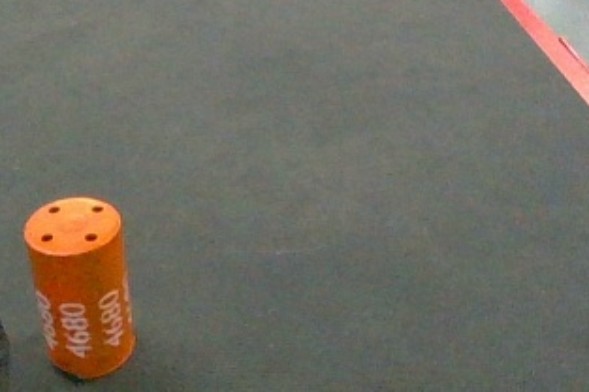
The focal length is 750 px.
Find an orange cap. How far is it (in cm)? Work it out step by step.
Location: (83, 285)
Edge pixels: (66, 198), (102, 375)
Size in pixels = sqrt((102 - 66)^2 + (375 - 198)^2) = 181 px
Physical size ≈ 8.9 cm
Distance from the camera = focal length * physical size / size in pixels = 750 * 8.9 / 181 = 36.9 cm
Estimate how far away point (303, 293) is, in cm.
42.8
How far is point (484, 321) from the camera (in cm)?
40.8
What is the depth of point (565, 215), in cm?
50.1
